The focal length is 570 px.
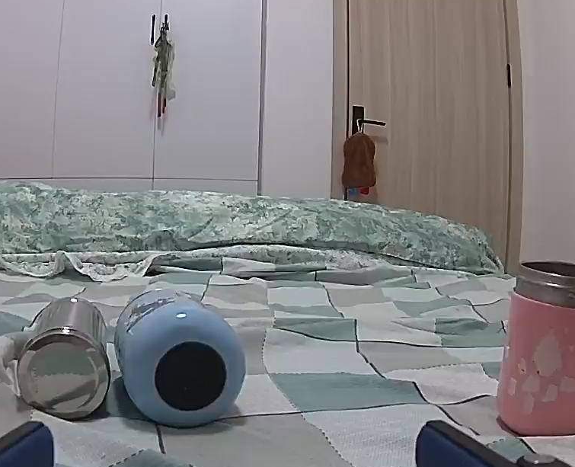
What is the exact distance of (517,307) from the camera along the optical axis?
35.7 centimetres

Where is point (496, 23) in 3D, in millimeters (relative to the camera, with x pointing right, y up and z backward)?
(1017, 1016, -2482)

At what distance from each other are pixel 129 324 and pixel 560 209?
2299 mm

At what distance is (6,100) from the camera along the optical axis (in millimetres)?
2164

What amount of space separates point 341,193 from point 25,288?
1697 mm

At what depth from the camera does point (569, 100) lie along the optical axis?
2181mm

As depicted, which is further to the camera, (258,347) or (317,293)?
(317,293)

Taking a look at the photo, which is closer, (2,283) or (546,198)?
(2,283)

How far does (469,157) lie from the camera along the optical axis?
8.132 feet

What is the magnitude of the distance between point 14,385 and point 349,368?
0.966 ft

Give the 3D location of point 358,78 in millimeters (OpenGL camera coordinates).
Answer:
(311, 672, -2388)

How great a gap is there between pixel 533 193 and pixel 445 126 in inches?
20.35

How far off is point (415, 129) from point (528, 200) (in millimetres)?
650

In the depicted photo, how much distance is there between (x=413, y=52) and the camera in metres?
2.42

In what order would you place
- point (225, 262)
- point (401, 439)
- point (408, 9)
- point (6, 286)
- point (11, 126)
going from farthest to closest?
point (408, 9) > point (11, 126) > point (225, 262) > point (6, 286) > point (401, 439)

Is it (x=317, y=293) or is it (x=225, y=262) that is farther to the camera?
(x=225, y=262)

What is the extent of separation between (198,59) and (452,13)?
47.00 inches

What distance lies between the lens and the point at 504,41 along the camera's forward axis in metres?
2.49

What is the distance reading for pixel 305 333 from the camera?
596mm

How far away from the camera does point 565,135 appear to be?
2219 mm

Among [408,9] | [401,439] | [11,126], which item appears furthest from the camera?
[408,9]

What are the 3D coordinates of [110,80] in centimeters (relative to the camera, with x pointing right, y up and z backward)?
(-72.1, 64.8, -222.9)

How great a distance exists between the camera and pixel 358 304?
2.819 ft
